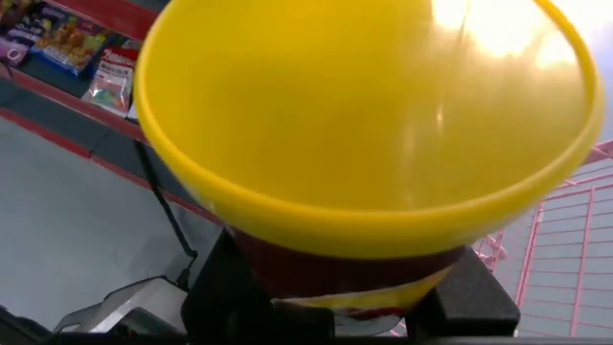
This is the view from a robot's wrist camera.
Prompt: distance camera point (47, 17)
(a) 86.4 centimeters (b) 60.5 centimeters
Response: (a) 86.4 centimeters

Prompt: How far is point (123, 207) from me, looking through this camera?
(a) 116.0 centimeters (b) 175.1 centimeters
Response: (a) 116.0 centimeters

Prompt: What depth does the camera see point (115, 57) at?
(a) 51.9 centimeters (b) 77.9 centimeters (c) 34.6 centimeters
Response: (b) 77.9 centimeters

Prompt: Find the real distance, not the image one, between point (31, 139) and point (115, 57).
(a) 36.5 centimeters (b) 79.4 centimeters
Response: (b) 79.4 centimeters

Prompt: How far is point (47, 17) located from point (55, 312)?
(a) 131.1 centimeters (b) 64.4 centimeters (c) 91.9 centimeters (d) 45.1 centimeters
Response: (c) 91.9 centimeters

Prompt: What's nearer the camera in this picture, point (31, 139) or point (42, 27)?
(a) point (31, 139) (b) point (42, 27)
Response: (b) point (42, 27)

